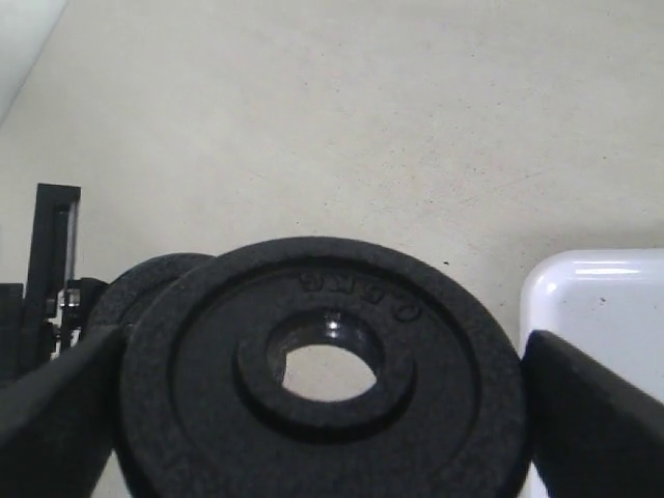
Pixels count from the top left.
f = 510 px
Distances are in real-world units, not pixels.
Query: For the log: distance between point column 24, row 114 and point column 496, row 65? Roughly is fine. Reply in plain English.
Result: Point column 24, row 114 and point column 496, row 65 are 0.64 m apart.
Query: Where along the depth axis is point column 24, row 114, counting from the camera? Roughly is fine. Reply in plain English.
Result: The camera sees point column 24, row 114 at a depth of 0.71 m.
Query: Which one's further back, point column 28, row 415 or point column 653, row 36? Reply in plain English.
Result: Measured from the camera, the farther of point column 28, row 415 and point column 653, row 36 is point column 653, row 36.
Query: From where this photo was taken, how far away is point column 107, row 423? Roughly is fine. Reply in plain English.
Result: The estimated depth of point column 107, row 423 from the camera is 0.11 m.
Query: Tell me which of point column 580, row 188 and point column 242, row 128 sits nearer to the lens. Reply in plain English.
Result: Weighing point column 580, row 188 against point column 242, row 128 for camera distance, the nearer is point column 580, row 188.
Query: Could you estimate how far point column 496, row 65 is from the camera? Roughly is fine. Reply in plain English.
Result: The estimated depth of point column 496, row 65 from the camera is 0.37 m.
